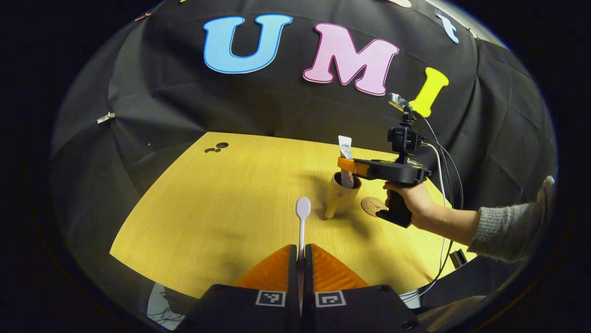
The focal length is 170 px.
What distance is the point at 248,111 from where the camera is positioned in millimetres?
669

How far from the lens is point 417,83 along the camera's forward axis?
527mm

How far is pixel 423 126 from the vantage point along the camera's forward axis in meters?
0.68

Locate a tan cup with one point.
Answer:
(339, 199)

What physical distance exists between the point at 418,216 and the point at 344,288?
0.23 metres

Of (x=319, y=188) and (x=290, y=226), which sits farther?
(x=319, y=188)

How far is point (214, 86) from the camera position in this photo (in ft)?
1.85

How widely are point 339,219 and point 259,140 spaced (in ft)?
1.68

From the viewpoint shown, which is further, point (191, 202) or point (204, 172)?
point (204, 172)

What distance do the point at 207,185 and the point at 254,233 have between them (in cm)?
22.7

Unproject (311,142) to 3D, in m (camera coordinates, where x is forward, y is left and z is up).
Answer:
(0.783, -0.074, 0.127)

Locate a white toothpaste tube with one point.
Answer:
(345, 147)

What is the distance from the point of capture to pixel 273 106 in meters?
0.65

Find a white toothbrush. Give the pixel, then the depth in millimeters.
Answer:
(303, 210), 161 millimeters

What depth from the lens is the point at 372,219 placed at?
419mm

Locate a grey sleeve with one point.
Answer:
(505, 229)

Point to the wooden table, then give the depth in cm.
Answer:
(218, 216), 36.8 cm

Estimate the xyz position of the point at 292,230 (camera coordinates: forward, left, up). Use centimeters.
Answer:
(36.7, 0.8, -16.8)

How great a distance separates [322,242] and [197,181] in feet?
1.33

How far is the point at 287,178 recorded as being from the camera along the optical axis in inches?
21.13

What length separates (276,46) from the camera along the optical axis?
470 mm

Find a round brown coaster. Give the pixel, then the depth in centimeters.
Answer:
(372, 206), 46.5 centimeters

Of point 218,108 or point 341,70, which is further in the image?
point 218,108
